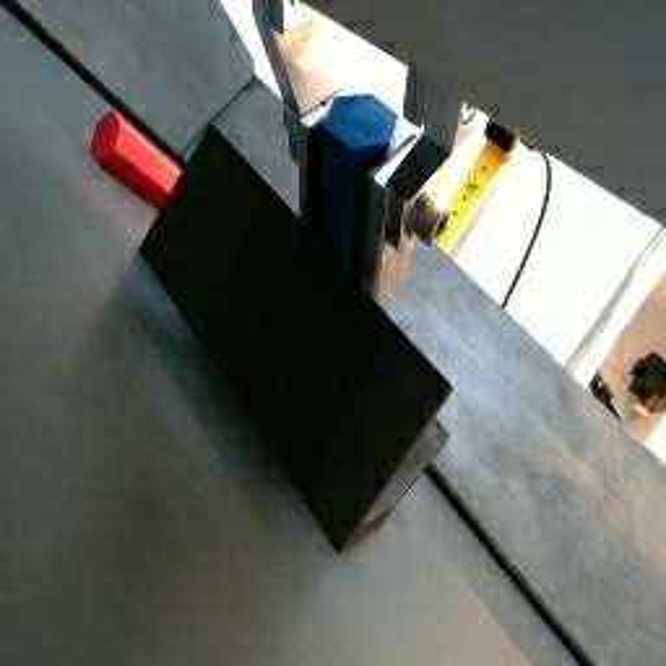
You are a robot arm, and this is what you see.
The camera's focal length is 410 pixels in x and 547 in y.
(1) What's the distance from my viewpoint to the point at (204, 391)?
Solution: ~123mm
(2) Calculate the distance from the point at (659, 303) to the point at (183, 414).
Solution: ~5640mm
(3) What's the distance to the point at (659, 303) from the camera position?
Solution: ~4380mm
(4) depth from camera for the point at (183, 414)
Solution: ~105mm
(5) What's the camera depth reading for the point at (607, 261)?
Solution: ~486mm
